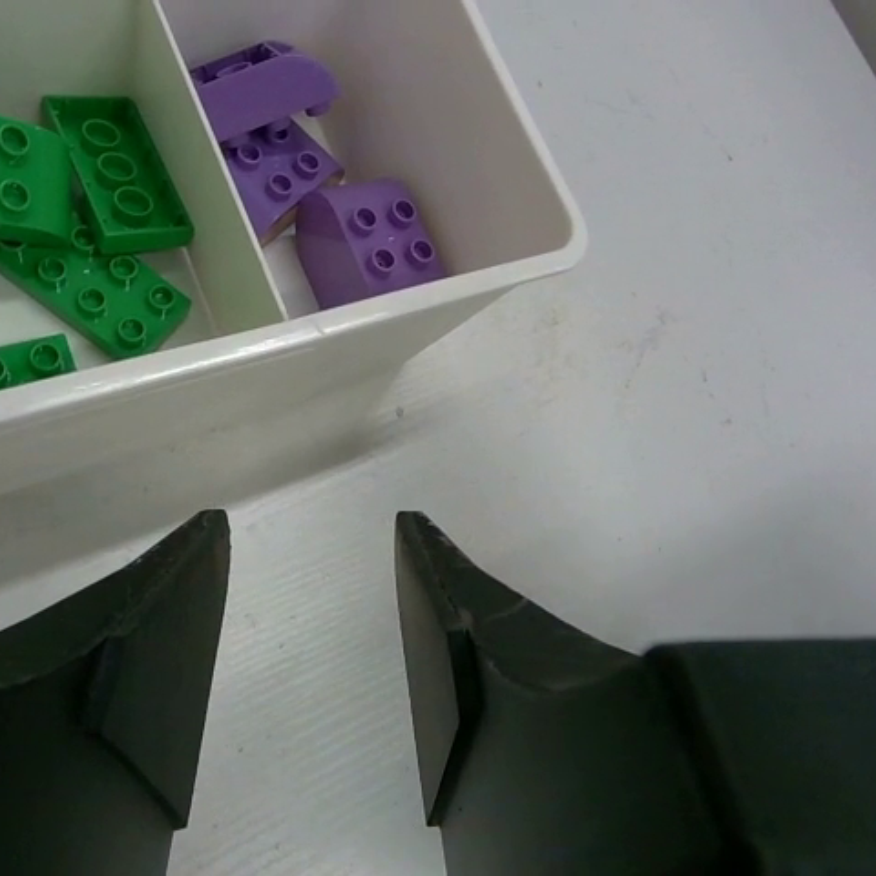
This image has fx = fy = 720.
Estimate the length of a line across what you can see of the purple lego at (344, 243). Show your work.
Actual size ~ 4.8 cm
Edges: (301, 255), (422, 223)
Size in the image = sqrt((422 - 301)**2 + (255 - 223)**2) = 125 px
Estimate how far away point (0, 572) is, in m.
0.220
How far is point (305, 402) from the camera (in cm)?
27.1
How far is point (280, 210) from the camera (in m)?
0.260
